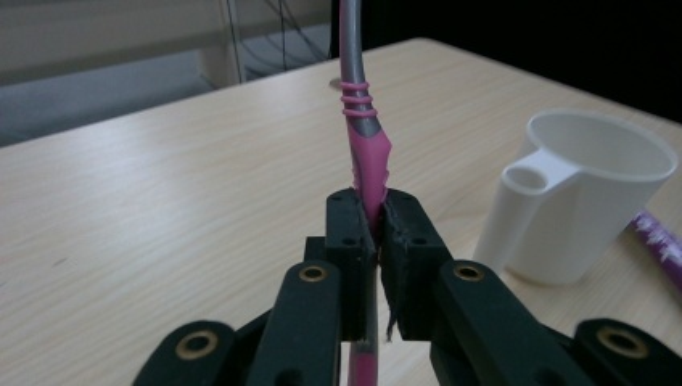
What distance separates the white cup at x=576, y=206 from the spot at pixel x=61, y=28 (centimetres)?
Approx. 161.5 centimetres
Out of the spot at pixel x=616, y=142 and the white cup at x=576, y=206, which is closer in?
The white cup at x=576, y=206
Work out how much farther the spot at pixel x=61, y=28 lies from the camera than the spot at pixel x=631, y=168 does. Use centimetres.
Approx. 99.6 centimetres
I'd like to know which is nearer the camera: the spot at pixel x=177, y=123 or the spot at pixel x=41, y=282.
The spot at pixel x=41, y=282
how far away is the spot at pixel x=562, y=139 from the camera in this shot
Use centimetres.
Approx. 23.4 centimetres
At what distance from the camera does the spot at pixel x=84, y=332 appear (centimetres)?
Approx. 20.8 centimetres
Based on this photo, what's the distance between the spot at pixel x=562, y=139 and the spot at pixel x=631, y=168 (centimetres)?
Approx. 4.2 centimetres
What distance separates the spot at pixel x=177, y=123 from the spot at pixel x=616, y=142 (centimetres)?
Approx. 40.6 centimetres
